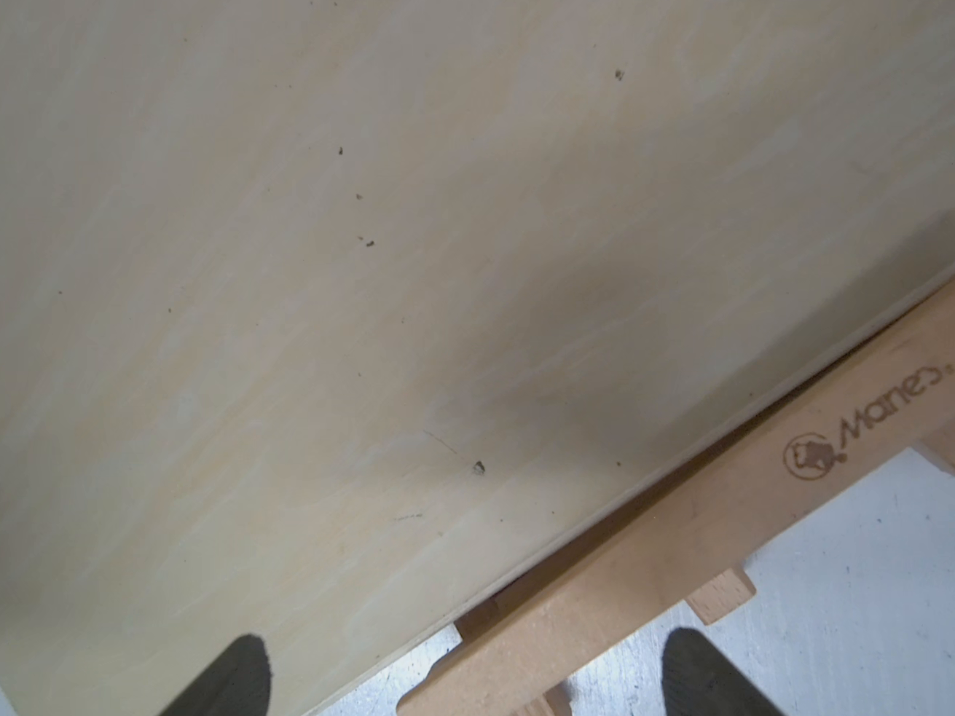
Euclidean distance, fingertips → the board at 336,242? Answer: 5 in
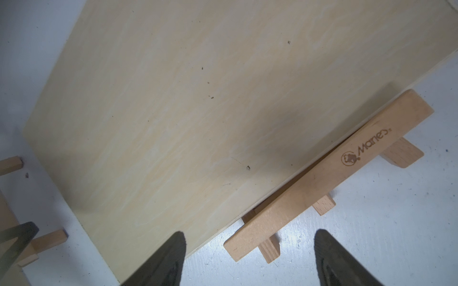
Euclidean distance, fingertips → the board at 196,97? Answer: 5 in
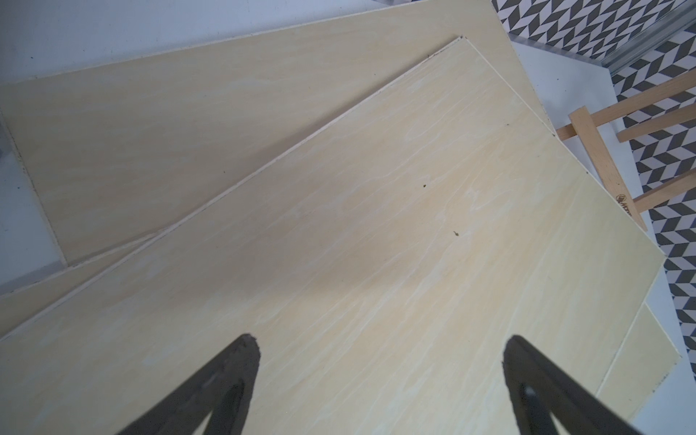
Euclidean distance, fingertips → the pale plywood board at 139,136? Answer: 9 in
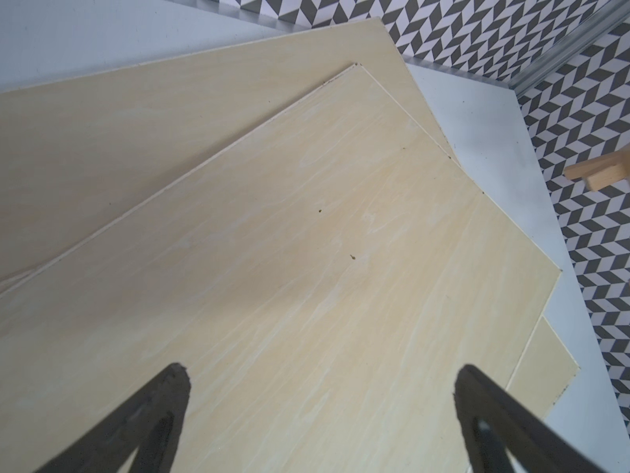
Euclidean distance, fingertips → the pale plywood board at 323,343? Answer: 5 in
